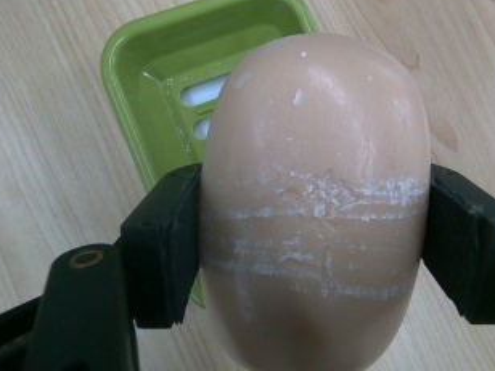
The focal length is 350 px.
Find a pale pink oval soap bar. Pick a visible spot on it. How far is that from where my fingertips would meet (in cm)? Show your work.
Where the fingertips would meet: at (316, 198), depth ≈ 11.2 cm
Pale pink oval soap bar: at (314, 203), depth ≈ 7.7 cm
Ahead = object depth - fingertip depth = 7.7 - 11.2 = -3.5 cm
Right of the fingertips ≈ -0.3 cm
Down from the fingertips ≈ -0.1 cm
Total distance = √(ahead² + right² + down²) = √((-3.5)² + (-0.3)² + (-0.1)²) = 3.5 cm
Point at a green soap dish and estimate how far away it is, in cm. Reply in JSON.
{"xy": [172, 53], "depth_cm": 16.5}
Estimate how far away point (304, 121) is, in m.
0.078
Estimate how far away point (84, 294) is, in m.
0.057
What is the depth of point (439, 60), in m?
0.196
